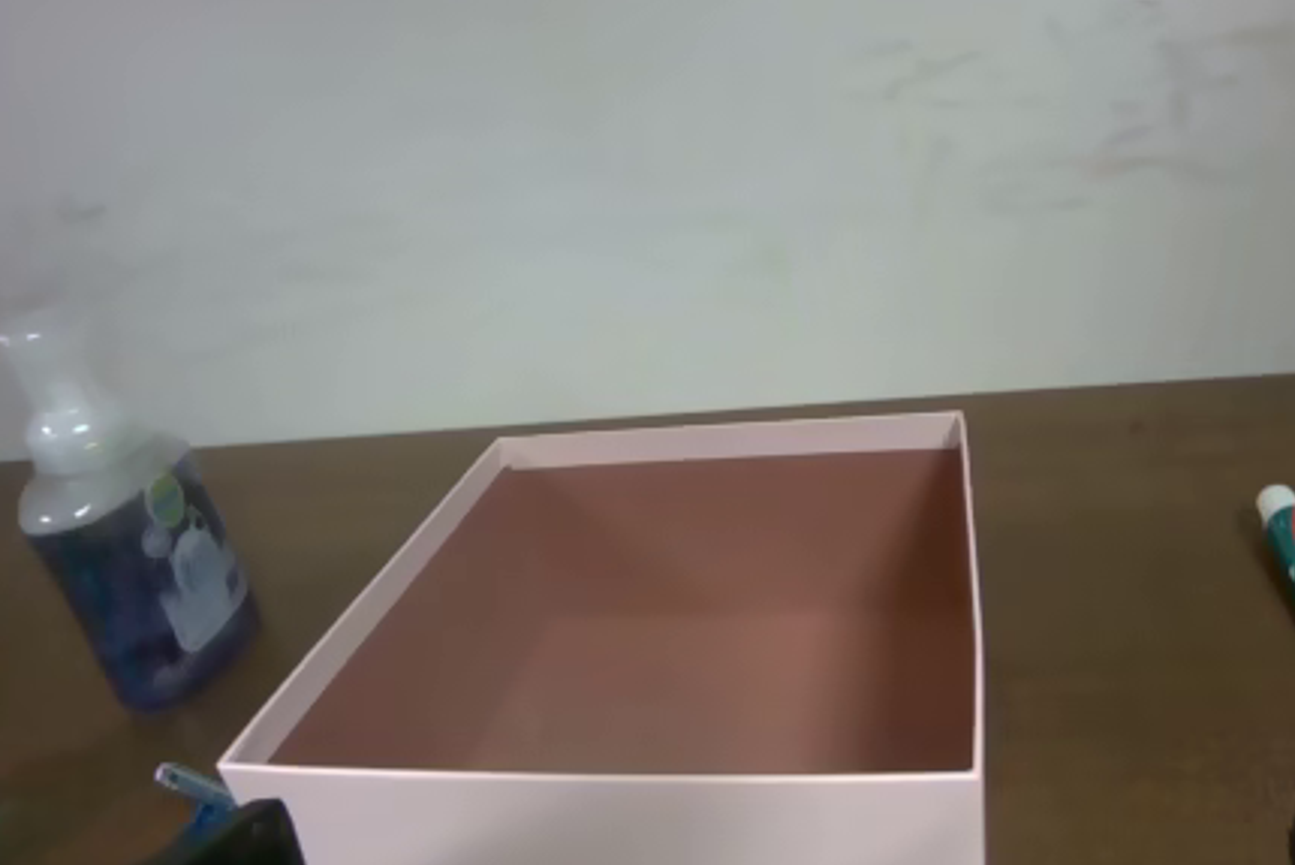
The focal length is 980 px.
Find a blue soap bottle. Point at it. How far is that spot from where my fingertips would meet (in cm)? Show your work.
Where the fingertips would meet: pixel (769, 853), depth ~ 9.5 cm
Blue soap bottle: pixel (121, 522), depth ~ 40.4 cm
Forward = object depth - fingertip depth = 40.4 - 9.5 = 30.9 cm
Right of the fingertips ~ -27.1 cm
Down from the fingertips ~ -2.3 cm
Total distance = sqrt(forward**2 + right**2 + down**2) = sqrt(30.9**2 + (-27.1)**2 + (-2.3)**2) = 41.2 cm
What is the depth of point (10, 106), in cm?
60.7
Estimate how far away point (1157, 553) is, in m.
0.441
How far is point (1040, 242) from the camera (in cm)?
57.0
